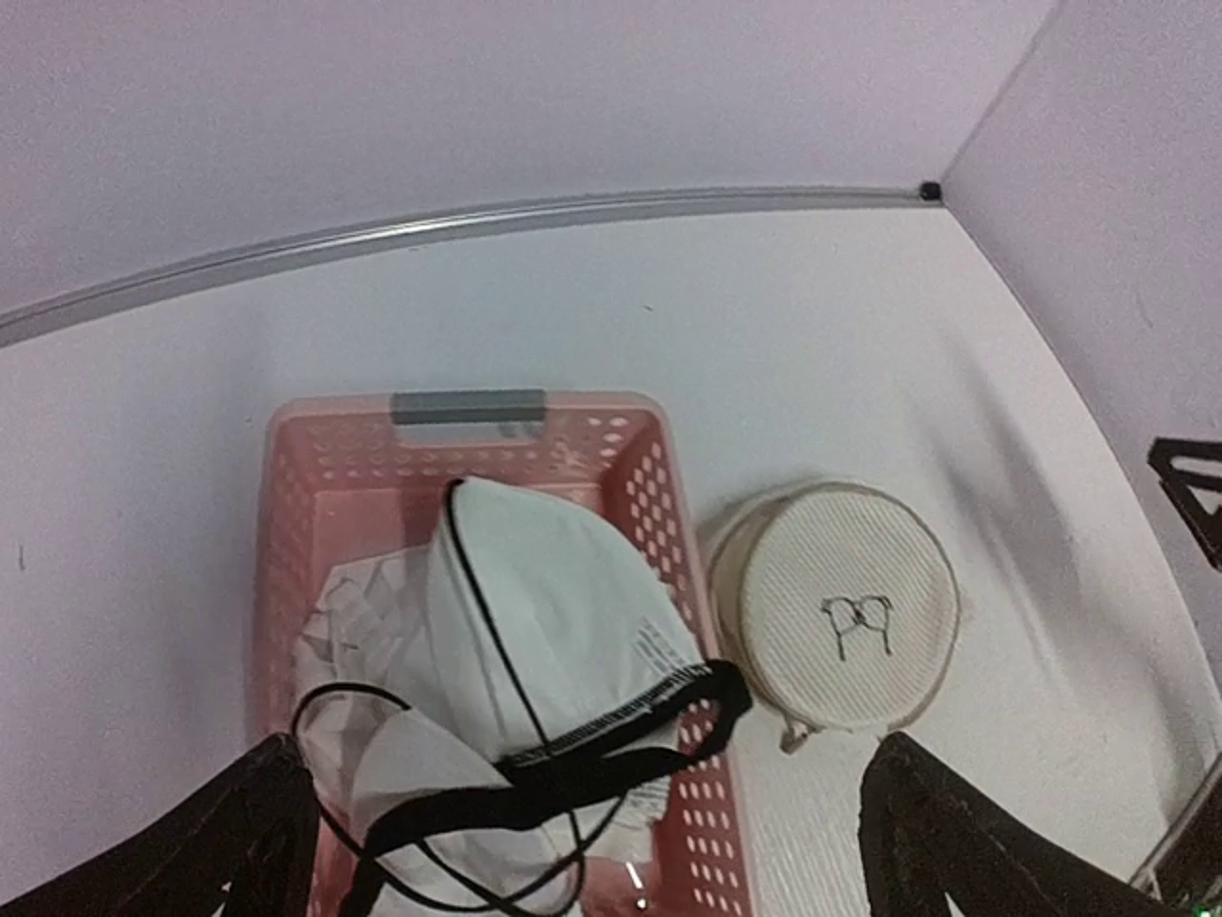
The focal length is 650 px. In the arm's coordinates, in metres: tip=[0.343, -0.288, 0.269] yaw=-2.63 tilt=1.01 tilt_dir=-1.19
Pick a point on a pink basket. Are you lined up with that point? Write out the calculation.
Pink basket: at (650, 459)
Going straight down, the gripper lands at: (508, 796)
Gap right in the image ≈ 0.072 m
Gap up in the image ≈ 0.177 m
Image right, in the arm's axes = (cos(yaw), sin(yaw)) = (cos(-2.63), sin(-2.63)) = (-0.872, -0.490)
Image up, in the arm's axes = (-sin(yaw), cos(yaw)) = (0.490, -0.872)
Move = gap right · image right + gap up · image up = 0.072 · (-0.872, -0.490) + 0.177 · (0.490, -0.872) = (0.024, -0.190) m
Target = tip + move = (0.343, -0.288) + (0.024, -0.190) = (0.367, -0.478) m
Length of the move = √(0.024² + (-0.190)²) = 0.192 m
Lined up (within 0.02 m)? 0.192 ≥ 0.02, so no
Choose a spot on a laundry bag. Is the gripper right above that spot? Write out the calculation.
Laundry bag: at (835, 608)
Going straight down, the gripper lands at: (508, 796)
Gap right in the image ≈ 0.191 m
Gap up in the image ≈ 0.104 m
Image right, in the arm's axes = (cos(yaw), sin(yaw)) = (cos(-2.63), sin(-2.63)) = (-0.872, -0.490)
Image up, in the arm's axes = (-sin(yaw), cos(yaw)) = (0.490, -0.872)
Move = gap right · image right + gap up · image up = 0.191 · (-0.872, -0.490) + 0.104 · (0.490, -0.872) = (-0.116, -0.184) m
Target = tip + move = (0.343, -0.288) + (-0.116, -0.184) = (0.227, -0.472) m
Length of the move = √((-0.116)² + (-0.184)²) = 0.218 m
Lined up (within 0.02 m)? 0.218 ≥ 0.02, so no
